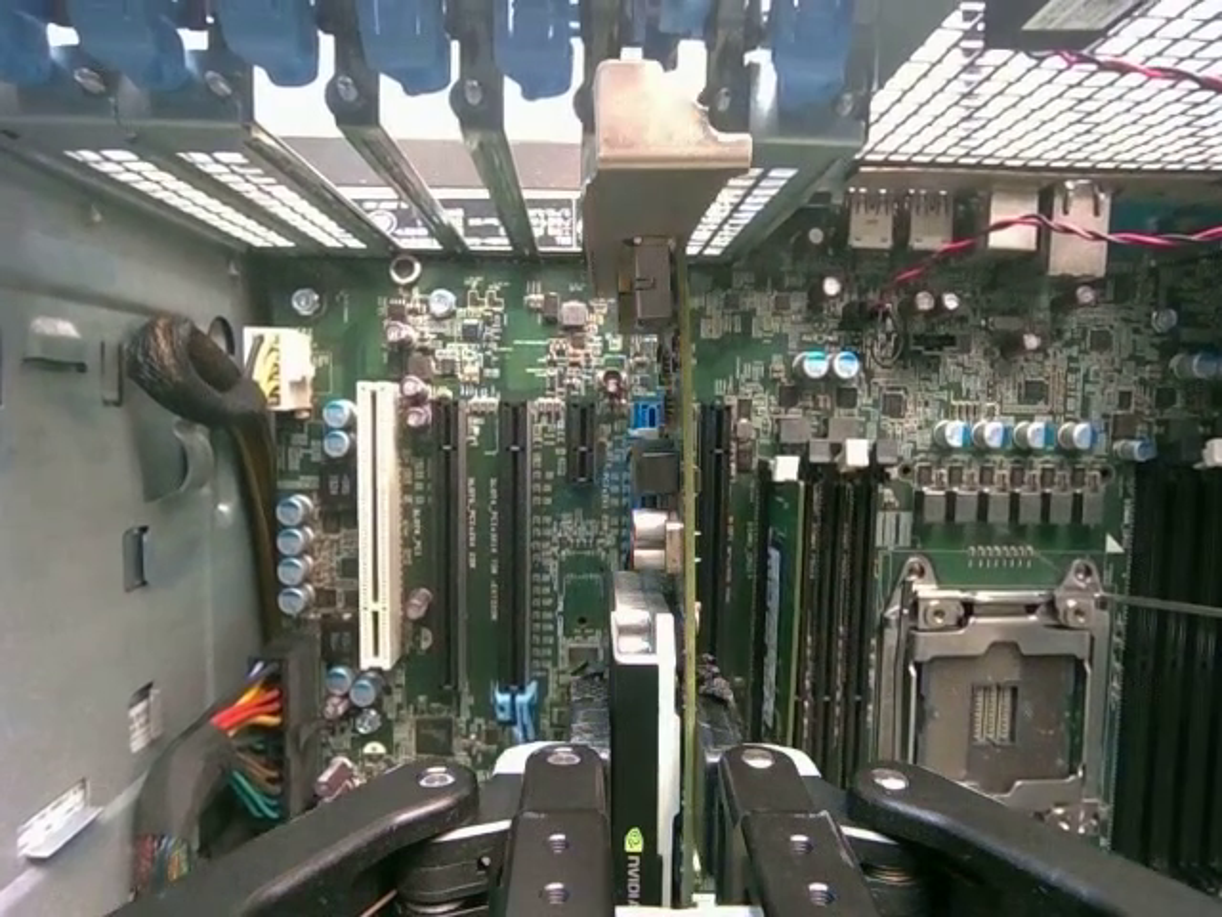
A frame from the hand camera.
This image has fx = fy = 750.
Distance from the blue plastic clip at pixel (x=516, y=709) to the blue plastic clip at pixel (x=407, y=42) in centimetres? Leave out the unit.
18.2

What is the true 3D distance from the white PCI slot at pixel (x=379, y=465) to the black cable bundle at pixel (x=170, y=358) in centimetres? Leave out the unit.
6.7

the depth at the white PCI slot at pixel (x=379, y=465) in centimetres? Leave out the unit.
22.3

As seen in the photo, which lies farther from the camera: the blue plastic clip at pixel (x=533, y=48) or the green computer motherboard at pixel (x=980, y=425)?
green computer motherboard

